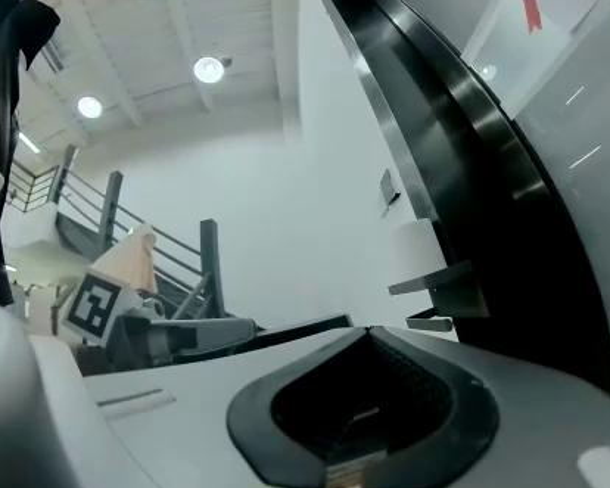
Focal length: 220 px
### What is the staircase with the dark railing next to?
The staircase is next to a tall white wall.

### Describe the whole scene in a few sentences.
The view looks up into a tall, bright indoor space with white walls and round lights on the ceiling. A staircase with dark railings is on the left, and a shiny dark structure with metallic edges rises on the right. In the foreground are a pale surface and a dark-rimmed opening.

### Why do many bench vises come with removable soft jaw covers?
Soft jaw covers keep the hard metal jaws from scratching or denting the workpiece.

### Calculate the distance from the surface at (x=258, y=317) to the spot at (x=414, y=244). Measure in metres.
3.52

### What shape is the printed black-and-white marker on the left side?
Square

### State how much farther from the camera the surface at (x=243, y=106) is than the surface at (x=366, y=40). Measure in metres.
4.21

